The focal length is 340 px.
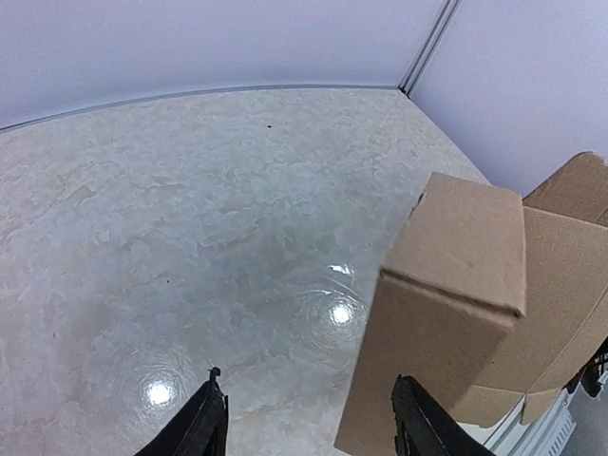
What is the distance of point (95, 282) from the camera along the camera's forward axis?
0.313m

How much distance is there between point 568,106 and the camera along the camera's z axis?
0.529m

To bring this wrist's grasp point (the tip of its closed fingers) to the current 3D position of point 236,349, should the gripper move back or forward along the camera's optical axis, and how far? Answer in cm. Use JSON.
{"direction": "forward", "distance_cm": 22.8}

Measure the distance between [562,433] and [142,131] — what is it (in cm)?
81.4

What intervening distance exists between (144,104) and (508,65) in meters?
0.783

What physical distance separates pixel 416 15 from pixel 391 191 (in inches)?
19.71

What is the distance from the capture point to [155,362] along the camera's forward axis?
28.7cm

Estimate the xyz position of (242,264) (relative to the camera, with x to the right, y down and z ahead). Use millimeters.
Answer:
(-72, 42, 385)

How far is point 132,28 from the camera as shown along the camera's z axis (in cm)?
42.3

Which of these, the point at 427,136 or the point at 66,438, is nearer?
the point at 66,438

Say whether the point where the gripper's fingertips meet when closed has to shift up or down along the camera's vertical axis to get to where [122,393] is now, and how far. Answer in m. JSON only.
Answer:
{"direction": "down", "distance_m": 0.105}

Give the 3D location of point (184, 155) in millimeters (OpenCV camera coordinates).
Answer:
(-176, -107, 463)

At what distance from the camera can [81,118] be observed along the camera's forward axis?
0.449 m

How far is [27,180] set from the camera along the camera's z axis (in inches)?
13.87

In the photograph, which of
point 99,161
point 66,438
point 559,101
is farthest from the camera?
point 559,101

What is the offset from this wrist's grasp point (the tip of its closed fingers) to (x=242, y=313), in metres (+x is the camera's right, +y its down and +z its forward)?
(-0.068, 0.041, 0.254)

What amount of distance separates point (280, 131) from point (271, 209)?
179mm

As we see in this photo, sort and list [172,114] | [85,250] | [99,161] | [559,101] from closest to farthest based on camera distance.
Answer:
[85,250], [99,161], [172,114], [559,101]

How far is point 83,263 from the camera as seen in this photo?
32.0 cm

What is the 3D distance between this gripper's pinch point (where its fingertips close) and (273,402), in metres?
0.240

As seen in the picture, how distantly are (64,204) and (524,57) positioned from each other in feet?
3.000

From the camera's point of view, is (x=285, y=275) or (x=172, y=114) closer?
(x=285, y=275)

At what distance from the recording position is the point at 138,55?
47.1 cm

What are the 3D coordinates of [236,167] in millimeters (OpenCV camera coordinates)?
(-100, -89, 476)

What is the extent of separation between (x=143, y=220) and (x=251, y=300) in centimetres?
16.4

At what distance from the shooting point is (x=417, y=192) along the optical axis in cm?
57.0

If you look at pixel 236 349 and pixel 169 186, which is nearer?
pixel 236 349
